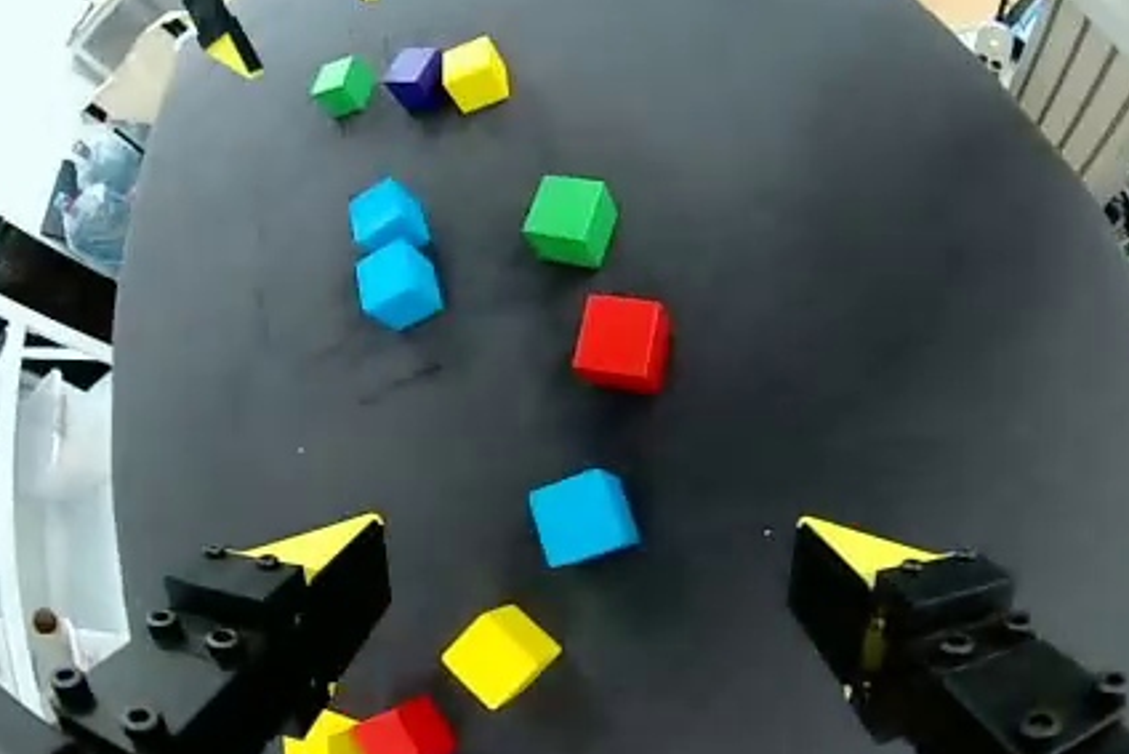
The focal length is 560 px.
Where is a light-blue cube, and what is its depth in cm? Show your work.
Position in the image: (581, 515)
Opposite edges: (540, 531), (626, 502)
Size in pixels = √((626 − 540)² + (531 − 502)²) = 91 px
Actual size ≈ 3.3 cm
Distance = focal length × actual size / size in pixels = 560 × 3.3 / 91 = 20.3 cm
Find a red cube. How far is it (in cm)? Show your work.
Position in the image: (624, 329)
Opposite edges: (615, 388), (632, 299)
Size in pixels = √((632 − 615)² + (388 − 299)²) = 91 px
Actual size ≈ 3.5 cm
Distance = focal length × actual size / size in pixels = 560 × 3.5 / 91 = 21.5 cm
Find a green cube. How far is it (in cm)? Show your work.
Position in the image: (571, 217)
Opposite edges: (530, 209), (613, 230)
Size in pixels = √((613 − 530)² + (230 − 209)²) = 86 px
Actual size ≈ 3.8 cm
Distance = focal length × actual size / size in pixels = 560 × 3.8 / 86 = 24.7 cm
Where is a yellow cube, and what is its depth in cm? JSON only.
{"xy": [499, 656], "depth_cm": 18.3}
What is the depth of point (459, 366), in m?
0.265
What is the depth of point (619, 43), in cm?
31.2
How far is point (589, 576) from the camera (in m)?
0.214
